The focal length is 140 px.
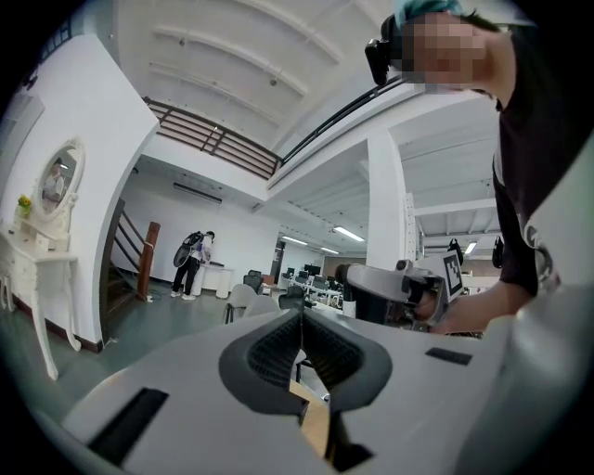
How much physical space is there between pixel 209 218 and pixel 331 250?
440.2cm

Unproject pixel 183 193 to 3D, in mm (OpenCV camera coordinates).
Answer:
(-2918, -1135, 2868)

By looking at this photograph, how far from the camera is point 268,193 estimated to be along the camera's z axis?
9.663 ft

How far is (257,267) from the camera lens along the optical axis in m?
4.146

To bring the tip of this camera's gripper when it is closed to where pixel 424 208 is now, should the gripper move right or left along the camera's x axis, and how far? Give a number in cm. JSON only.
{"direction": "right", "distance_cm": 83.3}

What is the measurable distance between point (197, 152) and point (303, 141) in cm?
219.9

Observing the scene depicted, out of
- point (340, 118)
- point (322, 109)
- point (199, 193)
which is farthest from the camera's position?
point (322, 109)

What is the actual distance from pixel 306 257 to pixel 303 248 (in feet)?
1.360

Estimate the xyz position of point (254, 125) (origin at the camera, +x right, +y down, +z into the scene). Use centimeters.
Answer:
(-179.2, -460.3, 467.5)

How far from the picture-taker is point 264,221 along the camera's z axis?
4.340 meters

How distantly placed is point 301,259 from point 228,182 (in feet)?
13.896

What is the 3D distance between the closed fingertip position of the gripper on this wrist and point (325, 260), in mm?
6359

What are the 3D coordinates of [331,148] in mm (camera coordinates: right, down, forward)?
(407, -1103, 1533)

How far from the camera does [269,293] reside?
12.393 ft

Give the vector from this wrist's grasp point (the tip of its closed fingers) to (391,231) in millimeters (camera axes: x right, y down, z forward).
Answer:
(577, -96, 683)

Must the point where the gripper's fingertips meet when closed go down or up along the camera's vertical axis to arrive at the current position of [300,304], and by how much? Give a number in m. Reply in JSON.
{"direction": "down", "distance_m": 0.935}

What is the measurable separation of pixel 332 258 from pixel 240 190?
4.644 metres

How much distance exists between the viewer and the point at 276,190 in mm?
2626

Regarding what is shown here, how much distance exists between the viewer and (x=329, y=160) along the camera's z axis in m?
1.543

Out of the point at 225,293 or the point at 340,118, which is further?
the point at 225,293

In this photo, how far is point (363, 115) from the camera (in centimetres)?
109.9

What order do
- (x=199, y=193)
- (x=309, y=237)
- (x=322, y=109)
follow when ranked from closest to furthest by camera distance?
1. (x=199, y=193)
2. (x=322, y=109)
3. (x=309, y=237)

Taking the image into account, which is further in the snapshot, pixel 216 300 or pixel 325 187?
pixel 216 300

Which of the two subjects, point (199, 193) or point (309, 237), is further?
point (309, 237)

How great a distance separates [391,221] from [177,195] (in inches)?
167.27

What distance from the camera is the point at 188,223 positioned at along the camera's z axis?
9.787ft

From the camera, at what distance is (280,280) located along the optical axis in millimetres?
5744
